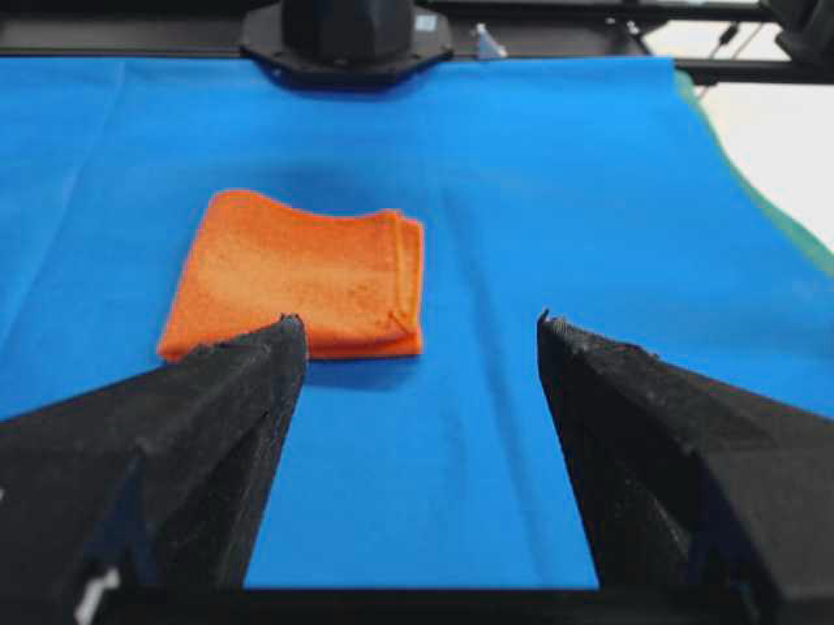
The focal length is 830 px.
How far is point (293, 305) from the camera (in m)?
0.50
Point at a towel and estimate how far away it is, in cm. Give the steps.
Location: (267, 259)
Opposite edges: (181, 275), (421, 275)
Apparent size = 421 - 181 = 240 px
Real size: about 15.1 cm
Depth = focal length * real size / apparent size = 830 * 15.1 / 240 = 52.2 cm
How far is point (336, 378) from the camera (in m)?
0.48
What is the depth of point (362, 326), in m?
0.48
